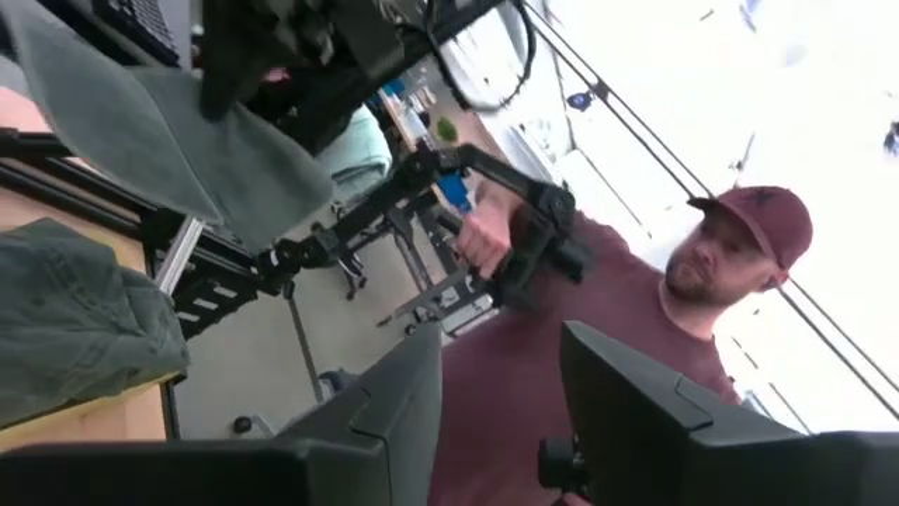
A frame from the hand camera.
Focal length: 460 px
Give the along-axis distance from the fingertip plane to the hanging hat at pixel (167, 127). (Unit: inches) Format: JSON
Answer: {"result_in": 8.0}
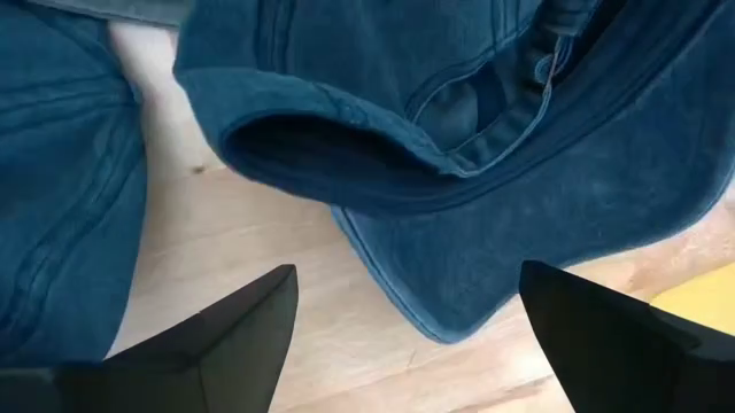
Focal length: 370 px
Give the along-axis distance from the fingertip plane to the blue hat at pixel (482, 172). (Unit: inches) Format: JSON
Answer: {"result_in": 2.6}
